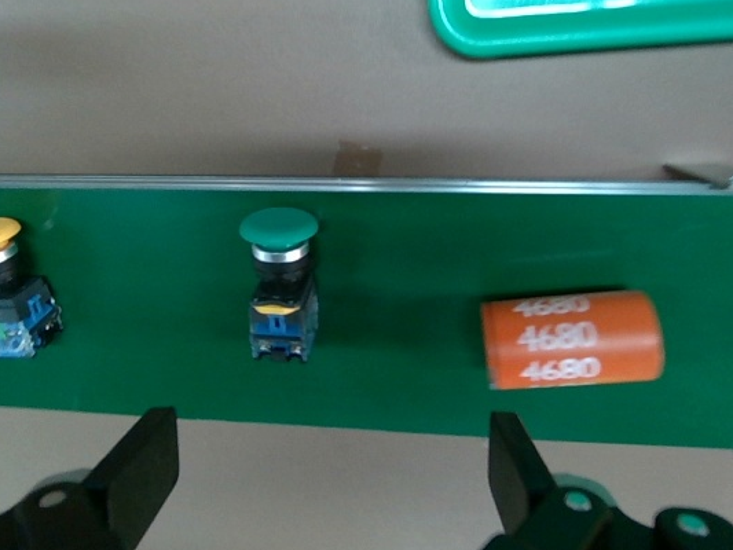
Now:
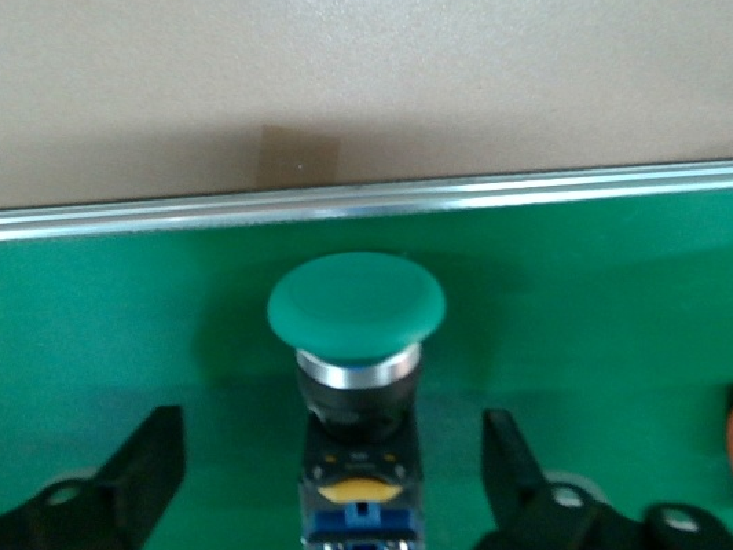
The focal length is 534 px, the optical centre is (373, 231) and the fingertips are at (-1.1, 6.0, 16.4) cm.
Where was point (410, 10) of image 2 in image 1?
[427, 82]
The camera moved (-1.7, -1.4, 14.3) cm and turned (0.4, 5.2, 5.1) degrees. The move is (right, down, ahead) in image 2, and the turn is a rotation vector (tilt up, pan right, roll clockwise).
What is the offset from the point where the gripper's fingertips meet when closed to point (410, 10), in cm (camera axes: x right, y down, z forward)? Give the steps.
Same point in image 1: (427, 82)
Lens distortion: small
Corrected for the turn = (427, 82) rotated by (-0.4, -5.2, -5.1) degrees = (365, 85)
Shift in y = 85 - 10 = 75 px
Pixels from centre = 85 - 231 = -146 px
Depth = (focal length * move down - pixels from centre * move ahead) / shift = (534 * (-1.4) - (-146) * 14.3) / 75 = (-747.6 - (-2087.8)) / 75 = 1340.2 / 75 = 17.9 cm
Right of the camera = (x - centre x) * depth / focal length = (410 - 373) * 17.9 / 534 = 1.2 cm
Down from the camera = (y - centre y) * depth / focal length = (10 - 231) * 17.9 / 534 = -7.4 cm
From the fingertips = (right, down, depth) - fingertips = (1.2, -7.4, 17.9) - (-1.1, 6.0, 16.4) = (2.3, -13.4, 1.5) cm
If I closed now, would that point be between the fingertips? no
